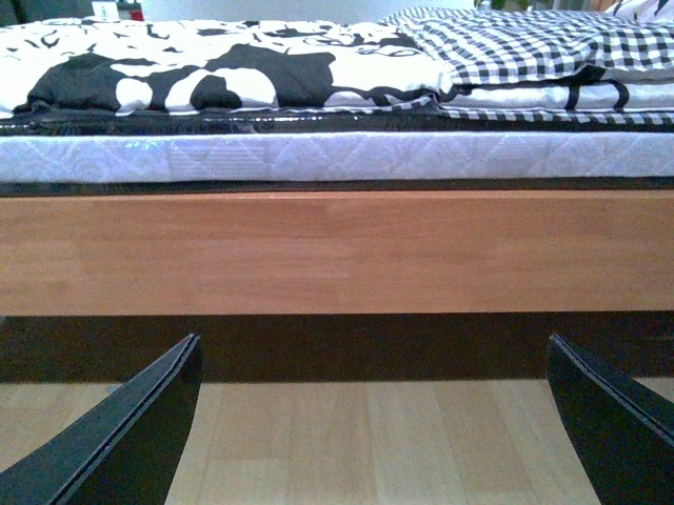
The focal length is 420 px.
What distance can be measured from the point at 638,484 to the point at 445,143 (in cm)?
43.6

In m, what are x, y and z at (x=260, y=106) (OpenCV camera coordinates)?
(-0.087, -0.172, 0.478)

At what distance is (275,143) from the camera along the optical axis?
1.514ft

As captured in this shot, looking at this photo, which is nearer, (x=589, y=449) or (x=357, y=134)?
(x=589, y=449)

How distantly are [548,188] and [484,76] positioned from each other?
0.496ft

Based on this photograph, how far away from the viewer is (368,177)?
48.5 cm

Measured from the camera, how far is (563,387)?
0.091 metres

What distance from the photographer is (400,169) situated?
484 mm

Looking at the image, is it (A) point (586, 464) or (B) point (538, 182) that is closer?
(A) point (586, 464)

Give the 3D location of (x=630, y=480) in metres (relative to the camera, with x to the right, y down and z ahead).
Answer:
(0.052, 0.040, 0.074)

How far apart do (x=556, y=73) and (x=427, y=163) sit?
0.626 ft

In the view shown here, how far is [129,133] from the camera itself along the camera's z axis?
0.465 metres

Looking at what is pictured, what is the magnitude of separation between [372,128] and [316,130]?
63 mm

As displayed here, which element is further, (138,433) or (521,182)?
(521,182)

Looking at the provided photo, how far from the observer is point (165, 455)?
7.9 centimetres

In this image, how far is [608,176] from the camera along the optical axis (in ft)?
1.619

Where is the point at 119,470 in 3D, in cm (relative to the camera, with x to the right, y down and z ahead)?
(-3.5, 3.4, 6.7)

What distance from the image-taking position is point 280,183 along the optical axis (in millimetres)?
481

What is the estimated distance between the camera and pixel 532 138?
469 mm

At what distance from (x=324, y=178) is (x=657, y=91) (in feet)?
1.343

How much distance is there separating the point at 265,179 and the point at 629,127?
423mm
